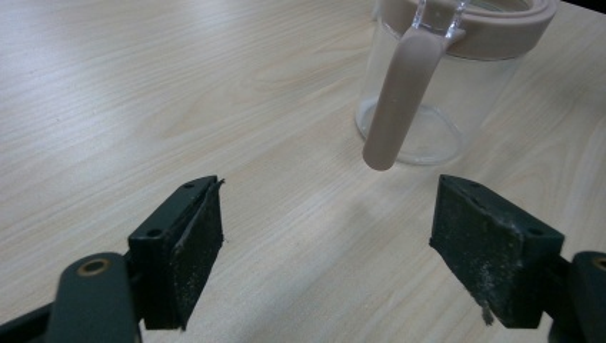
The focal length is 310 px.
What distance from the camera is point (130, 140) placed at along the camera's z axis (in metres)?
0.197

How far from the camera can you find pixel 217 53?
27.3 centimetres

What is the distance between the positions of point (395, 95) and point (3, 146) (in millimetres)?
227

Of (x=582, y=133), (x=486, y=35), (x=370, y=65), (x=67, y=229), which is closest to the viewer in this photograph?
(x=486, y=35)

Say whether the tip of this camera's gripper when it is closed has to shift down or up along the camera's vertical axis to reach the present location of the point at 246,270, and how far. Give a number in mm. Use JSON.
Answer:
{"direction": "down", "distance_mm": 40}

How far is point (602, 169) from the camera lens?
0.210 metres

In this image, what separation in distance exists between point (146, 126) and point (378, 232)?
0.534ft

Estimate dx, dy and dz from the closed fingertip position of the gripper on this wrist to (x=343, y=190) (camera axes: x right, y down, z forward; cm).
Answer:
(1.4, 0.4, 7.0)

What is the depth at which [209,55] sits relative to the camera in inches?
10.62

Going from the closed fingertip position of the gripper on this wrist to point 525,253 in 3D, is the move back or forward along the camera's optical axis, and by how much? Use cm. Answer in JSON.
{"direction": "back", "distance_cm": 4.9}

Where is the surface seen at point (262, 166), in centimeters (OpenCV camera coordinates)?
(-2.5, -0.3, 19.1)

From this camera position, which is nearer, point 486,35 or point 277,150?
point 486,35

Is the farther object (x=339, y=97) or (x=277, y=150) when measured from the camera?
(x=339, y=97)

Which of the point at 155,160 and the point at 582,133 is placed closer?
the point at 155,160

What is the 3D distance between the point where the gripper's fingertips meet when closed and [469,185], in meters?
0.046

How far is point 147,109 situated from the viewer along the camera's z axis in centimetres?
21.8

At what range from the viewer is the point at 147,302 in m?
0.067

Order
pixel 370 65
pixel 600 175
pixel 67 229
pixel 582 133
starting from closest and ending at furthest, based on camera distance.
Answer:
pixel 67 229
pixel 370 65
pixel 600 175
pixel 582 133

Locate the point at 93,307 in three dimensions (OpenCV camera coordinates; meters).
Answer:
(-0.035, 0.023, 0.052)

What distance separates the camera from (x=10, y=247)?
0.480ft

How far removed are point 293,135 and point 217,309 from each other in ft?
0.388

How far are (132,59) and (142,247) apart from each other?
24.8cm

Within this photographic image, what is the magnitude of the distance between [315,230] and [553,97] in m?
0.250

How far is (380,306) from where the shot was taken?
0.463ft

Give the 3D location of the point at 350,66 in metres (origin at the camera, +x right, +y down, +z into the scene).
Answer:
(0.042, -0.093, 0.274)

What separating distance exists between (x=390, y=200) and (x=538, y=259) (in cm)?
11.6

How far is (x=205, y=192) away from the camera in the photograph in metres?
0.087
